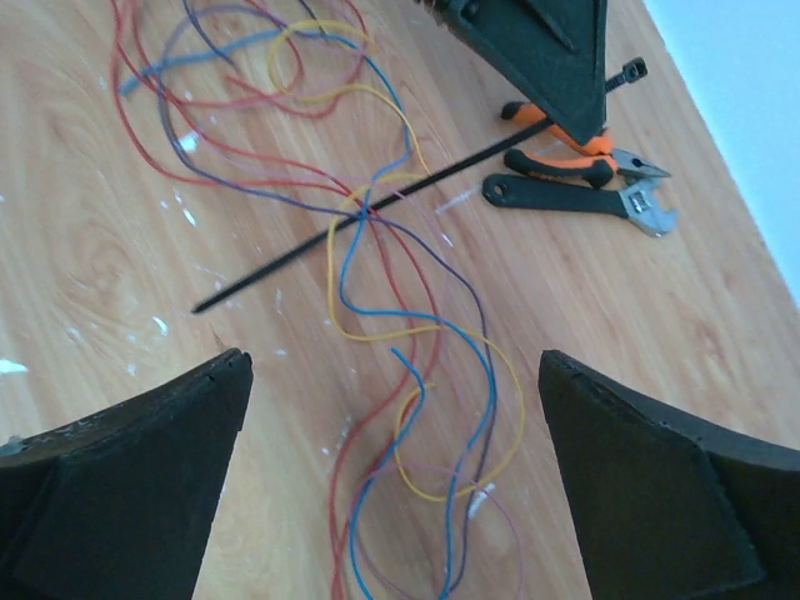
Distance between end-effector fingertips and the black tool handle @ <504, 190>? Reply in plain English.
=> My estimate: 224mm.
